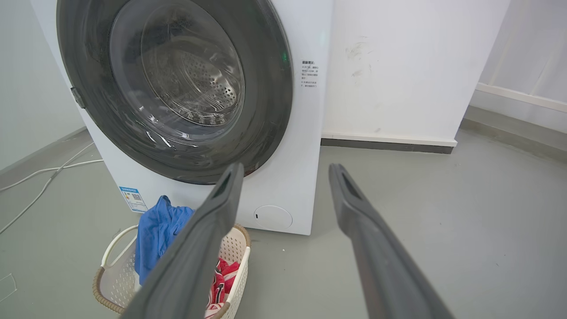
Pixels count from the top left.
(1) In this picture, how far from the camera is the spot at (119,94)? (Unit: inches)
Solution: 20 inches
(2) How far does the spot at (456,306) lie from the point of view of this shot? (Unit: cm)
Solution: 51 centimetres
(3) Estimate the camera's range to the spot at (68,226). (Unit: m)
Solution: 0.73 metres
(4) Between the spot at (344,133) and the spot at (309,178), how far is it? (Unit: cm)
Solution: 64 centimetres
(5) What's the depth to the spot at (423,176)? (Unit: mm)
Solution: 929 millimetres
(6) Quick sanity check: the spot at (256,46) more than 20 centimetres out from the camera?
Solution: Yes
